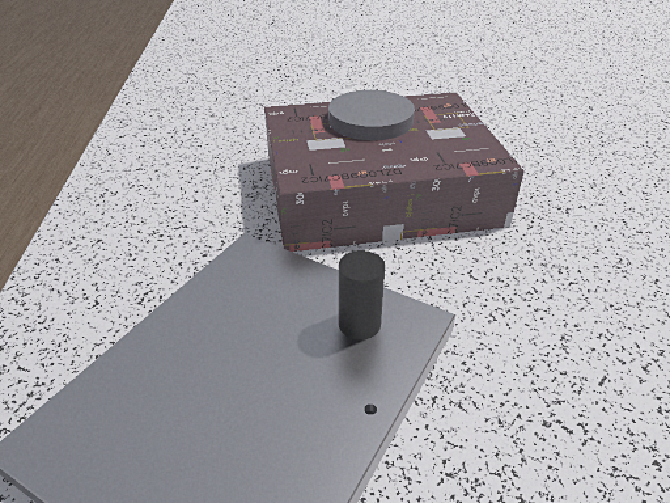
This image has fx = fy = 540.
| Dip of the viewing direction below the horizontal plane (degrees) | 39 |
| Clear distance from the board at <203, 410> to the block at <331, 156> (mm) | 7 |
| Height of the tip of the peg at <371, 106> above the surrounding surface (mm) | 8 |
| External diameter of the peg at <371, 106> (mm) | 45 |
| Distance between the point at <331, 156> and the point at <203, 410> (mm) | 135 |
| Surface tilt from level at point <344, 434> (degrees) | 0 |
